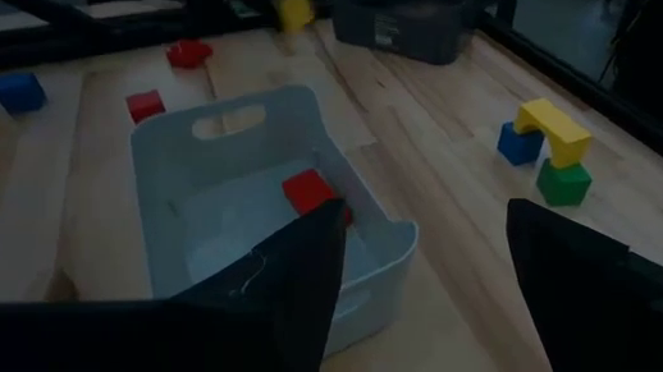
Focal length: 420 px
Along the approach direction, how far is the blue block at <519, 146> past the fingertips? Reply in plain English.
Moving straight along its axis, the tool tip reaches the level of the blue block at <519, 146> after 266 mm.

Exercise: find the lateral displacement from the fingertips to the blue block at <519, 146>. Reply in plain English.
Measured sideways from the fingers, the position of the blue block at <519, 146> is 108 mm to the right.

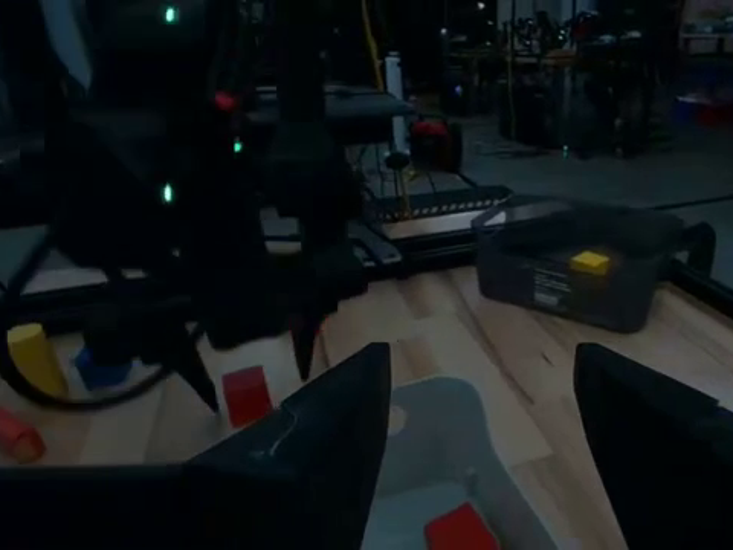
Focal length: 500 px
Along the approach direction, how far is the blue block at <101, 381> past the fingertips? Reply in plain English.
Moving straight along its axis, the tool tip reaches the level of the blue block at <101, 381> after 266 mm.

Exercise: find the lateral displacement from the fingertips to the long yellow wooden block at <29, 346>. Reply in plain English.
Measured sideways from the fingers, the position of the long yellow wooden block at <29, 346> is 334 mm to the left.

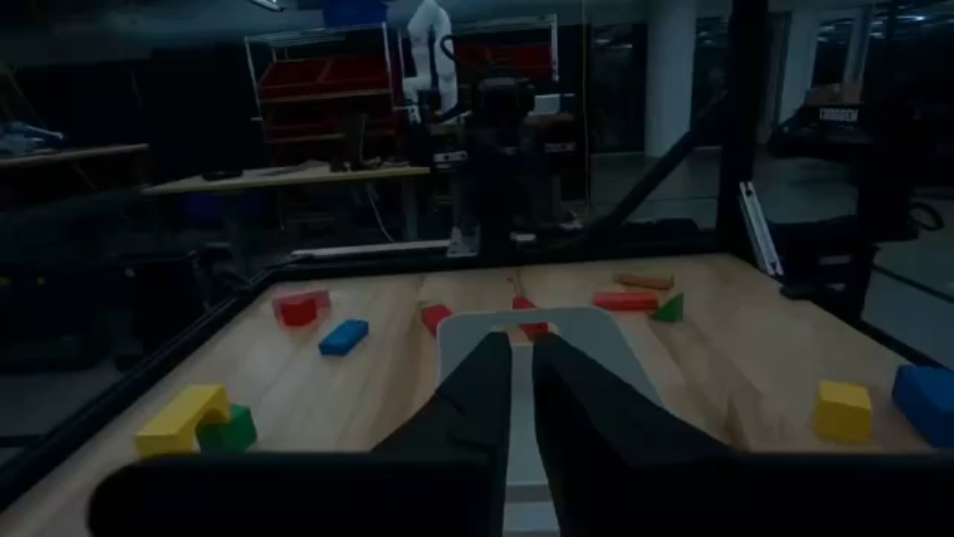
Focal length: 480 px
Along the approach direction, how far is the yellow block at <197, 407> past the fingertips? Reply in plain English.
Moving straight along its axis, the tool tip reaches the level of the yellow block at <197, 407> after 190 mm.

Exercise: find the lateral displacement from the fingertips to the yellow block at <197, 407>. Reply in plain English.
Measured sideways from the fingers, the position of the yellow block at <197, 407> is 212 mm to the left.

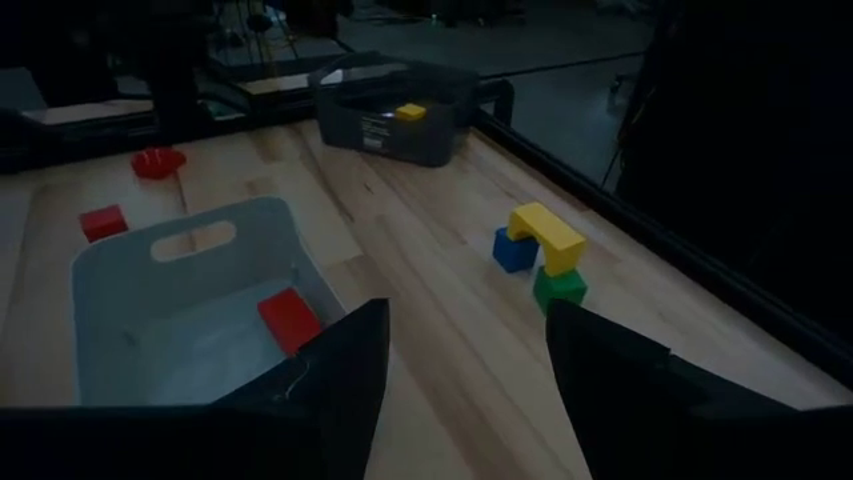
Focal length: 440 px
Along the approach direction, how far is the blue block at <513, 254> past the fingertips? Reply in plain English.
Moving straight along its axis, the tool tip reaches the level of the blue block at <513, 254> after 260 mm.

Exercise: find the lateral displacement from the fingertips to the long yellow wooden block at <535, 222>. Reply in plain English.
Measured sideways from the fingers, the position of the long yellow wooden block at <535, 222> is 75 mm to the right.

